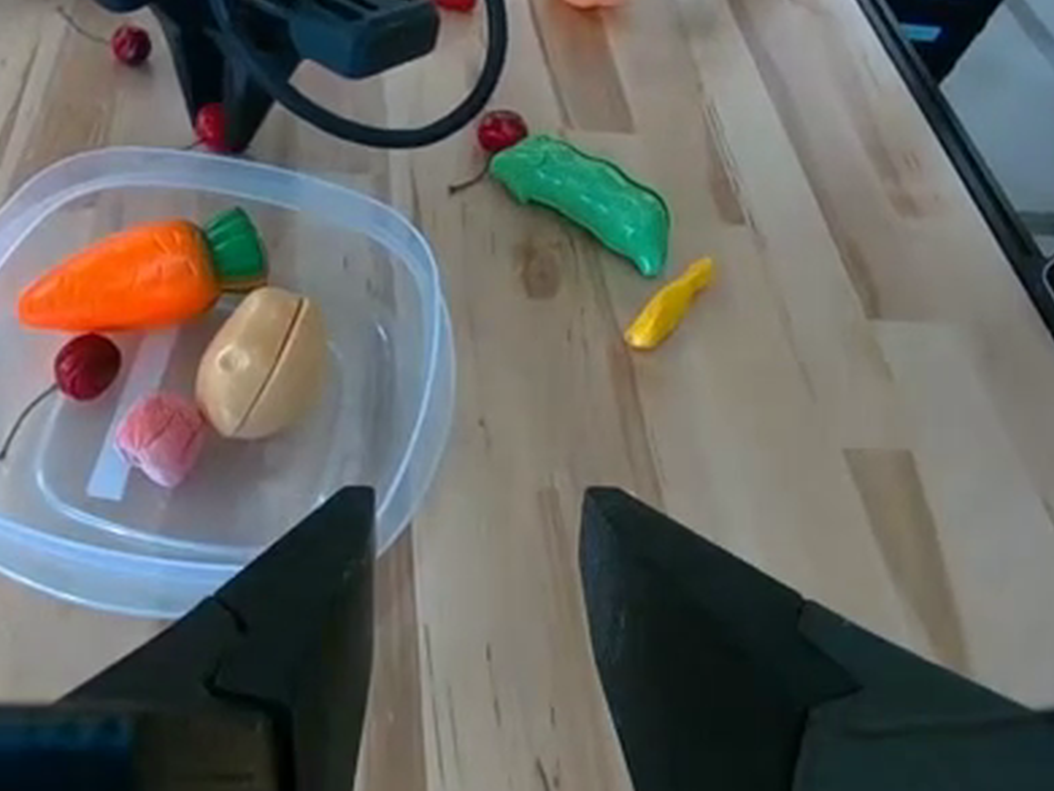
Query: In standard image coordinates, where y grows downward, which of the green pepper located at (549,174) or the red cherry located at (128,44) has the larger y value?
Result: the green pepper
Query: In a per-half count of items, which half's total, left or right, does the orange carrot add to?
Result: left
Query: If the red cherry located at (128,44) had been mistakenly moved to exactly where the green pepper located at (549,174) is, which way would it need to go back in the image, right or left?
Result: left
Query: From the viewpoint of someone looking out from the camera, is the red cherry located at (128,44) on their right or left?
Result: left
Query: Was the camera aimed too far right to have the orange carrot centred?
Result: yes
